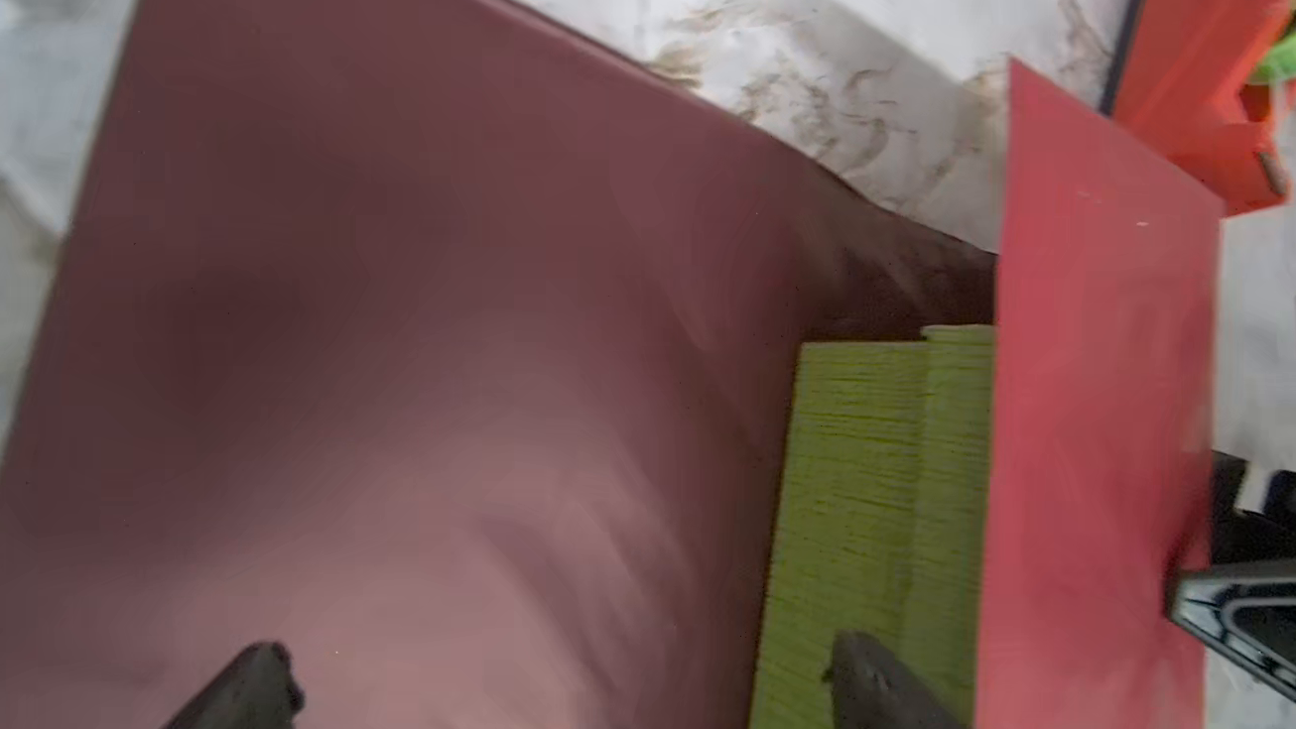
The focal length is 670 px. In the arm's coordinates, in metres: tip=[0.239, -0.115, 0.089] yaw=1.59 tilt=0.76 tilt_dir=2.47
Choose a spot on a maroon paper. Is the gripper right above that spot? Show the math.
Maroon paper: at (449, 281)
Going straight down, the gripper lands at: (387, 557)
Offset right in the image ~ 0.014 m
Offset up in the image ~ 0.064 m
Image right, in the arm's axes = (cos(yaw), sin(yaw)) = (cos(1.59), sin(1.59)) = (-0.019, 1.000)
Image up, in the arm's axes = (-sin(yaw), cos(yaw)) = (-1.000, -0.019)
Move = offset right * image right + offset up * image up = 0.014 * (-0.019, 1.000) + 0.064 * (-1.000, -0.019) = (-0.064, 0.013) m
New position = tip + move = (0.239, -0.115) + (-0.064, 0.013) = (0.175, -0.102) m
Length of the move = sqrt((-0.064)**2 + 0.013**2) = 0.065 m
Lined up (within 0.02 m)? 0.065 >= 0.02, so no
